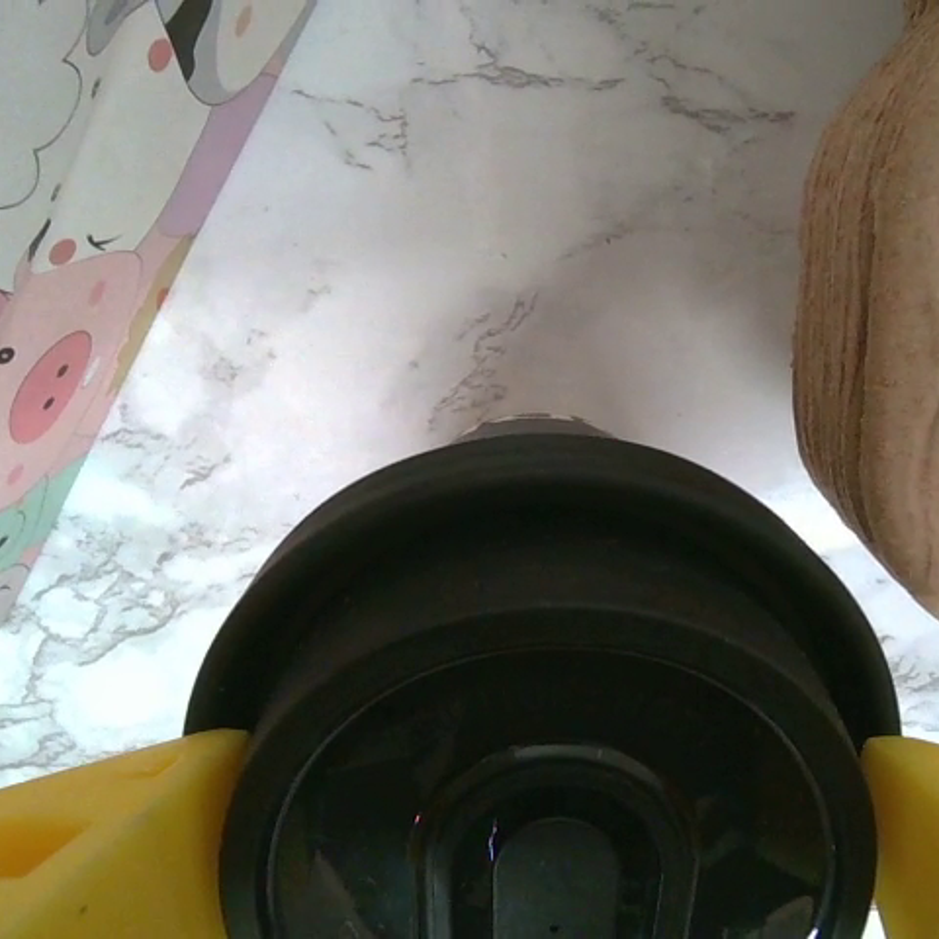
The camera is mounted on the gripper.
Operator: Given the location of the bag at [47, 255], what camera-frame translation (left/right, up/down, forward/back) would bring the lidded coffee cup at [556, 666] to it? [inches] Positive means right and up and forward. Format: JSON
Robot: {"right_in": -3.6, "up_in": 2.3, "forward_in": 2.2}
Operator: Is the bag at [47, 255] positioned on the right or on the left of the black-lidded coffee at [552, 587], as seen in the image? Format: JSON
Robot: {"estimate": "left"}
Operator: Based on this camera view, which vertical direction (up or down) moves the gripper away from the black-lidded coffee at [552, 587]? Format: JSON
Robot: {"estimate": "down"}
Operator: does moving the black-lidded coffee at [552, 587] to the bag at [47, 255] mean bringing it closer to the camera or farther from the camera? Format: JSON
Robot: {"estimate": "farther"}
